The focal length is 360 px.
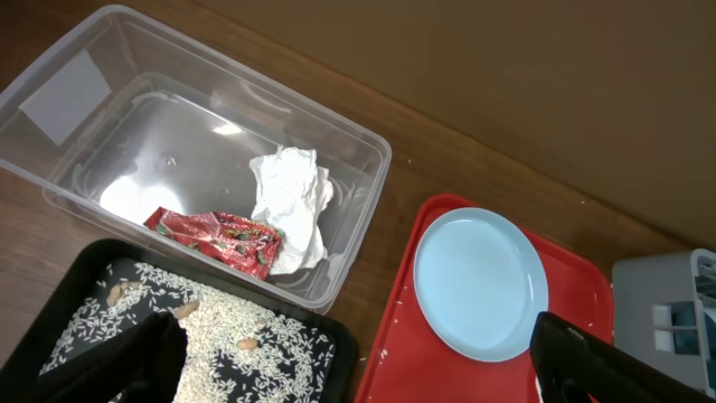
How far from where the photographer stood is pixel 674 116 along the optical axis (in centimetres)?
40.9

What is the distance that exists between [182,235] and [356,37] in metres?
0.32

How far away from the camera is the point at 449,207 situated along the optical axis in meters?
0.49

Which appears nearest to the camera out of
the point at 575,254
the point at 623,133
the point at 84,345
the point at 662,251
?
the point at 84,345

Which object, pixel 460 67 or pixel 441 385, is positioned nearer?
pixel 441 385

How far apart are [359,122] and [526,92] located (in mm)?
216

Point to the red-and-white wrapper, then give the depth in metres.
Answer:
[218,237], 0.378 metres

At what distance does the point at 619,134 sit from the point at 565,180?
11.7 centimetres

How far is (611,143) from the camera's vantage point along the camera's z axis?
0.47 meters

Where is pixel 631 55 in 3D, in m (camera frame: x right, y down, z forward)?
(0.279, -0.150, 0.367)

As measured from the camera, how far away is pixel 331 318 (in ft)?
1.32

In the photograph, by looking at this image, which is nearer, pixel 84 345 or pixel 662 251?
pixel 84 345

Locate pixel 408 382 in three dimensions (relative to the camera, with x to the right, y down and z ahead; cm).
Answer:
(5.6, 19.8, 39.8)

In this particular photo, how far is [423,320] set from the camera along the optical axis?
0.43 m

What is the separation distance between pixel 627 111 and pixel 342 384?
44.6cm

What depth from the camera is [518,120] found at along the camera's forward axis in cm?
48.9

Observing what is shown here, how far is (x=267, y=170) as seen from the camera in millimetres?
410

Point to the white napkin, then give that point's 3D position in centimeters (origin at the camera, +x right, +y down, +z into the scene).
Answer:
(290,202), at (-7.3, -0.1, 39.0)

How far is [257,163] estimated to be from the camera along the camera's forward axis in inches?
16.79
